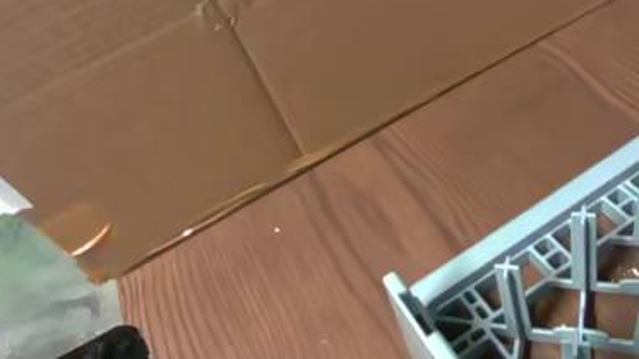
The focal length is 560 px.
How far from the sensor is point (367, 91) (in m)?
0.503

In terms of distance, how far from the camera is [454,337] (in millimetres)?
358

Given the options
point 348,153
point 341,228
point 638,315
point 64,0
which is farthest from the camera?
point 348,153

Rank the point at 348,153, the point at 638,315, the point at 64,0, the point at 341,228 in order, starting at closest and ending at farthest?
the point at 638,315 < the point at 64,0 < the point at 341,228 < the point at 348,153

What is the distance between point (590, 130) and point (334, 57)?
22.5 cm

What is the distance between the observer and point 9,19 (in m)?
0.374

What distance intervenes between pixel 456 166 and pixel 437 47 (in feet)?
0.379

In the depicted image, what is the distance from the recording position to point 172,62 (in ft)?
1.398

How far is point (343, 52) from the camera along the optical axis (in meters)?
0.471

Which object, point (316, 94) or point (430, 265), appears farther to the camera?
point (316, 94)

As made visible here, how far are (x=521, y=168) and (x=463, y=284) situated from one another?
5.20 inches

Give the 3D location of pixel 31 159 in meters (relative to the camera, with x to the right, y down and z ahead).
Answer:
(-0.209, -0.015, 0.438)

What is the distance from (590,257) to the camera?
34.4 centimetres

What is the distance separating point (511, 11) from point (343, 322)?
0.324 m

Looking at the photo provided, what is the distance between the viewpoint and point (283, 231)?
48.9cm

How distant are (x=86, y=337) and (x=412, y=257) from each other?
1.036 ft

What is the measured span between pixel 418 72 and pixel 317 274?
0.681ft

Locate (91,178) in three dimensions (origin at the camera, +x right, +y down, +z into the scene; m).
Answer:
(-0.176, -0.001, 0.463)

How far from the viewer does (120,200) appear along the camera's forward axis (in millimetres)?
486

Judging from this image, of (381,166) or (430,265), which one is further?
(381,166)

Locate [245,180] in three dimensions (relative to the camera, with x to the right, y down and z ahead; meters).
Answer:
(-0.064, 0.000, 0.516)

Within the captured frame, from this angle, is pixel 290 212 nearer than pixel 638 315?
No

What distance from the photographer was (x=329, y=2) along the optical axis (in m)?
0.438
